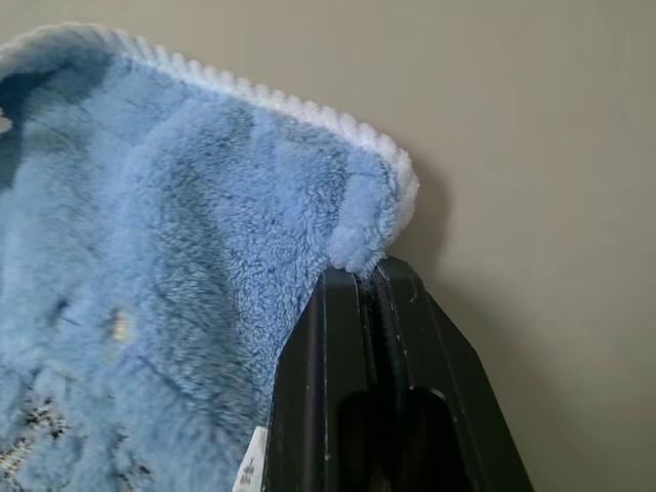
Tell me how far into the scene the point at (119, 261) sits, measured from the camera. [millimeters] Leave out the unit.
100
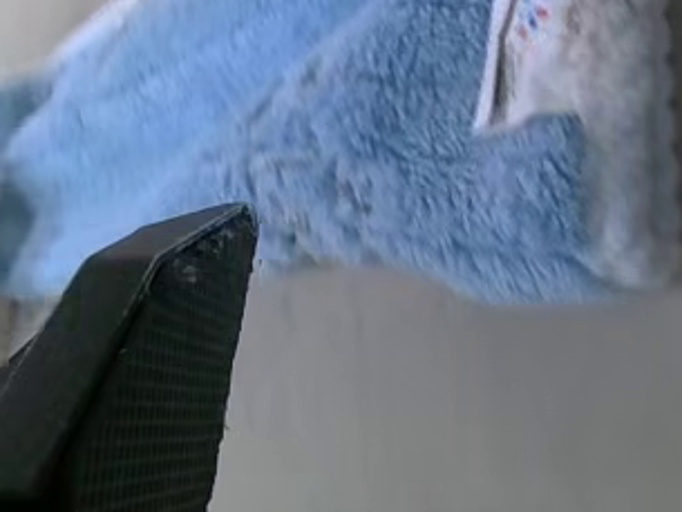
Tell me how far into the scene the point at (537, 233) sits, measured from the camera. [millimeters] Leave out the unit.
105
